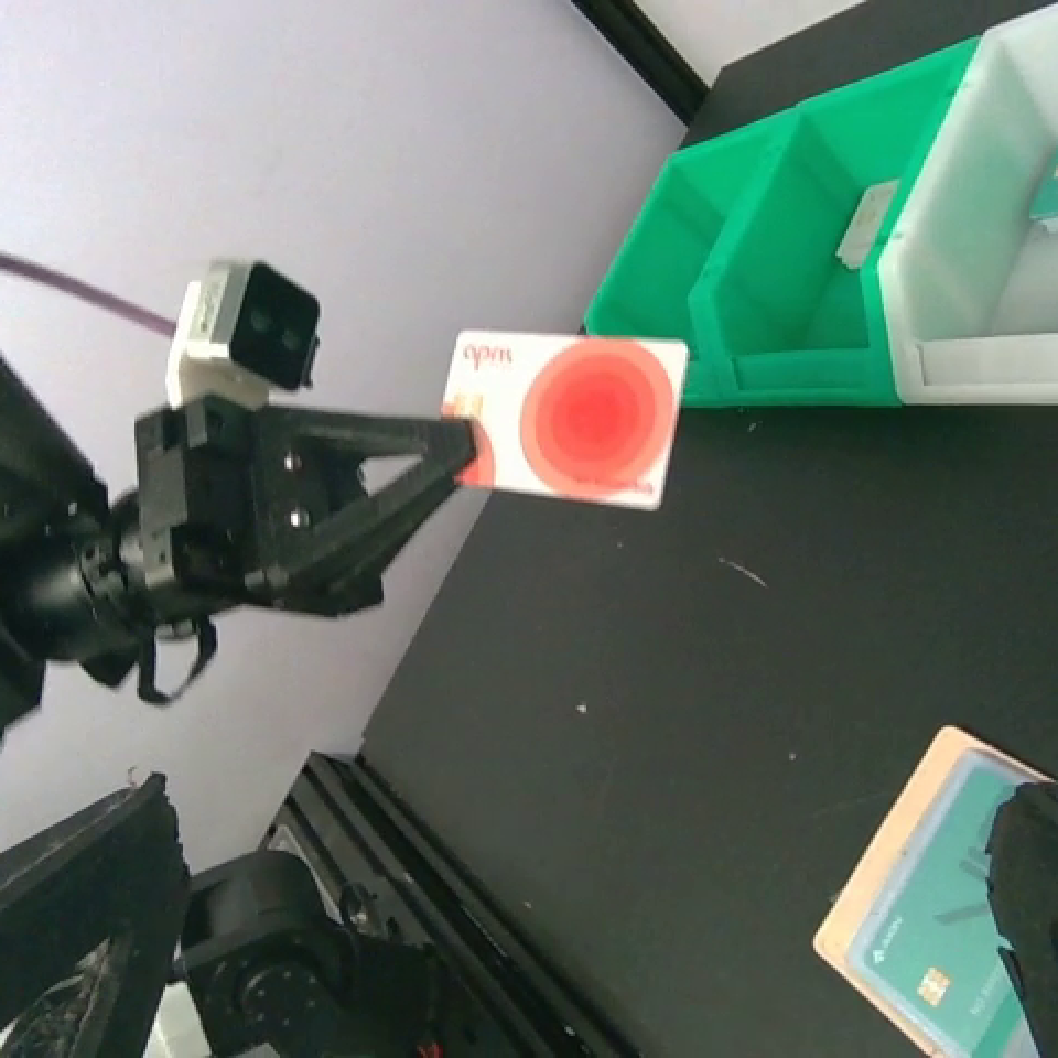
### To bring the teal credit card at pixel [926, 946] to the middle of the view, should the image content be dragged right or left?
left

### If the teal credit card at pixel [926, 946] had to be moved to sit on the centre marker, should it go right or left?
left

